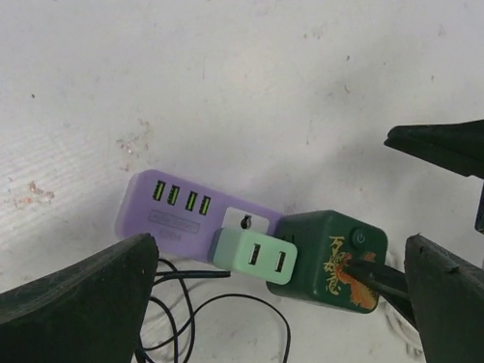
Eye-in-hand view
- From the camera's perspective, is 'to the right of the dark green cube socket' a wrong description of where the purple USB block seen at (177,210) is?
- Yes.
- After a top-bottom mirror of this image, would the dark green cube socket sit in the right or left half?
- Right.
